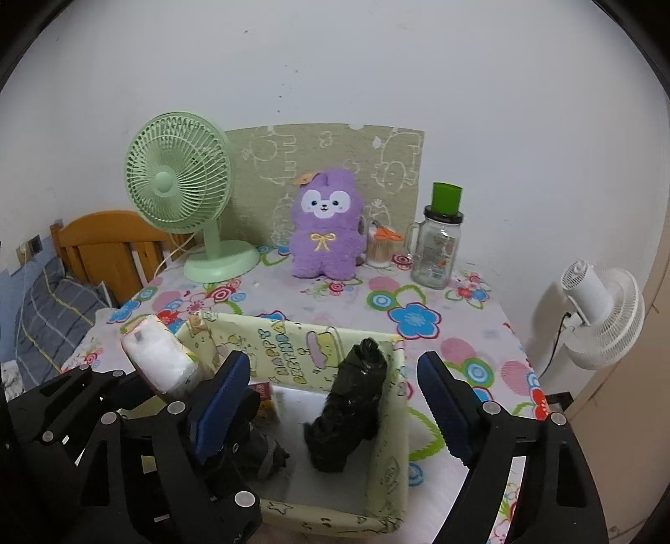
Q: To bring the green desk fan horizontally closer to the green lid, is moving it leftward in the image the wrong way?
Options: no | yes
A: yes
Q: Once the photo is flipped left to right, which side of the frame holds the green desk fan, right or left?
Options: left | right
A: right
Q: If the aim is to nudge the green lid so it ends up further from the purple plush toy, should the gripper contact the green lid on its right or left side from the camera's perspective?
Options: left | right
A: left
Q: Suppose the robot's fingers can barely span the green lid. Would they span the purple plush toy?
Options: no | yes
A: no
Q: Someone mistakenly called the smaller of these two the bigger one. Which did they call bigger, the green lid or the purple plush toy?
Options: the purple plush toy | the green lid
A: the green lid
